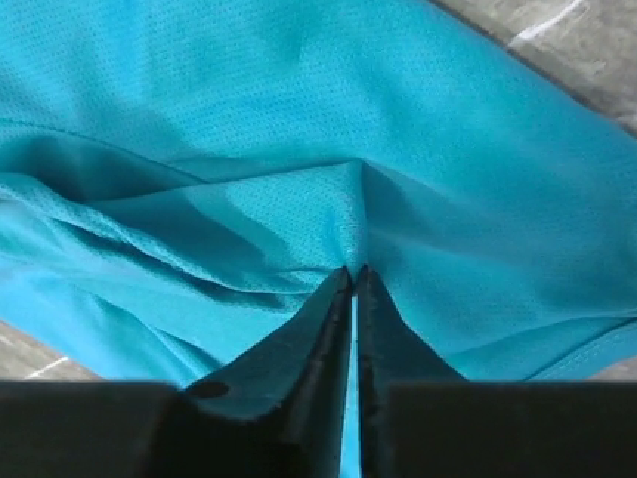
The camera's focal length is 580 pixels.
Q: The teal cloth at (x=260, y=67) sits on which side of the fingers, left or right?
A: left
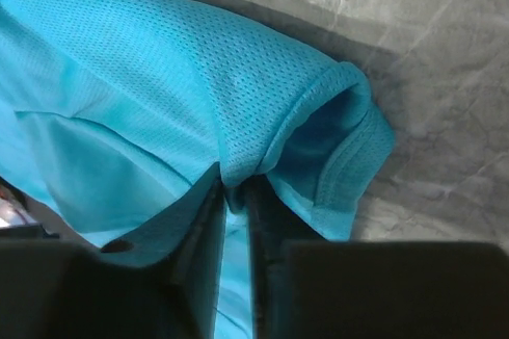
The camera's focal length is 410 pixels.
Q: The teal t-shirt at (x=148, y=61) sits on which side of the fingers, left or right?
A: left
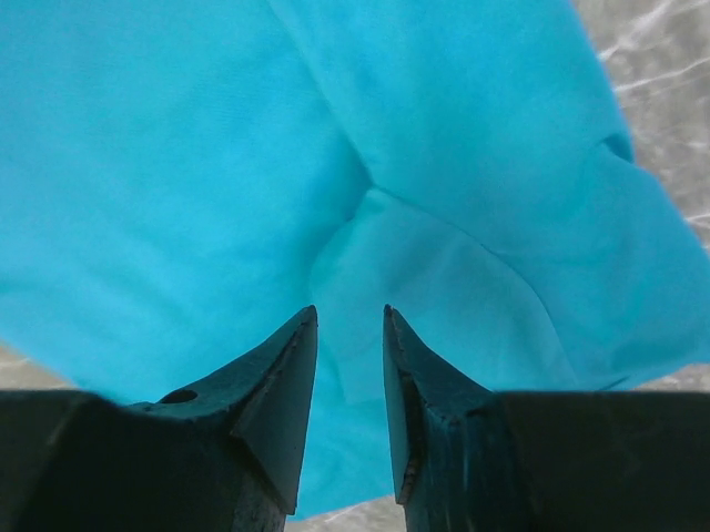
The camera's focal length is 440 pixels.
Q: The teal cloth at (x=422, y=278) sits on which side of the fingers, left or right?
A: right
